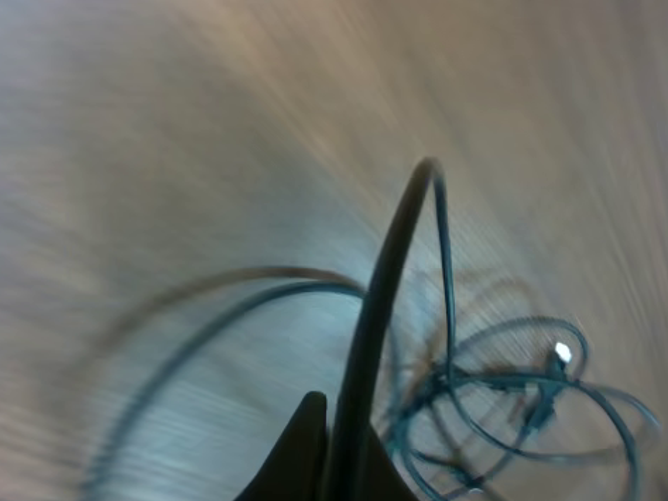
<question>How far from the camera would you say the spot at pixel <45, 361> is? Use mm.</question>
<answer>Close to 141mm.</answer>
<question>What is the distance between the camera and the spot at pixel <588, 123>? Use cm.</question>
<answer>21.8cm.</answer>
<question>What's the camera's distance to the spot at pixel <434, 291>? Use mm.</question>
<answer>That's 214mm.</answer>
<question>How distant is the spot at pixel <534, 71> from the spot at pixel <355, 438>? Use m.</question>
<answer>I'd say 0.176m.</answer>
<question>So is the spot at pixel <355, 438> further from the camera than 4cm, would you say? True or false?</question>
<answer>True</answer>
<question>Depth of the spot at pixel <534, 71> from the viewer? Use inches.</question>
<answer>Looks like 7.4in.</answer>
